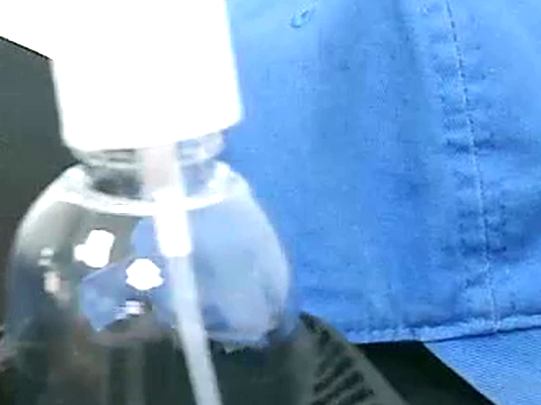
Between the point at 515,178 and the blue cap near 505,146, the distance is 0.9 cm.
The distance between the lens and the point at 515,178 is 19.9 cm.
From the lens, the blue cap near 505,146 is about 19.9 cm away.
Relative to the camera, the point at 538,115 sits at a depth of 20.0 cm.
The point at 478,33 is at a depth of 20.2 cm.
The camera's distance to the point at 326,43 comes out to 20.8 cm.
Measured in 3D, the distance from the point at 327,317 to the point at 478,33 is 8.4 cm.
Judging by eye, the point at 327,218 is 20.8 cm from the camera.
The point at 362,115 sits 20.7 cm from the camera.
